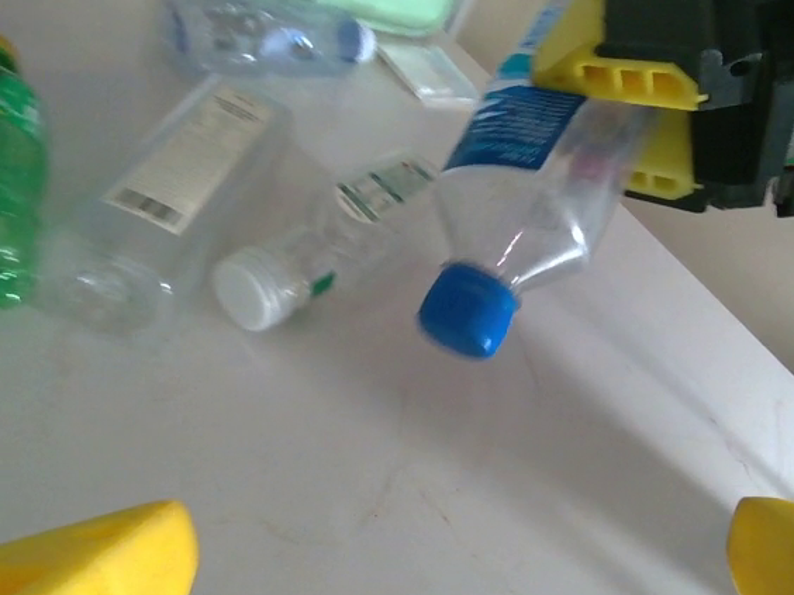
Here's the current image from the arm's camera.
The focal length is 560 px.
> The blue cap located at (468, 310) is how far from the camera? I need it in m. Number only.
0.177
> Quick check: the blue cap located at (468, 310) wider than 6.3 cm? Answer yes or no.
No.
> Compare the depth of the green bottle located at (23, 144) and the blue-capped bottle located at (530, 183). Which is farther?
green bottle
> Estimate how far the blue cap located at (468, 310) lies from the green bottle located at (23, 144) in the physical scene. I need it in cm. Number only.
21.6
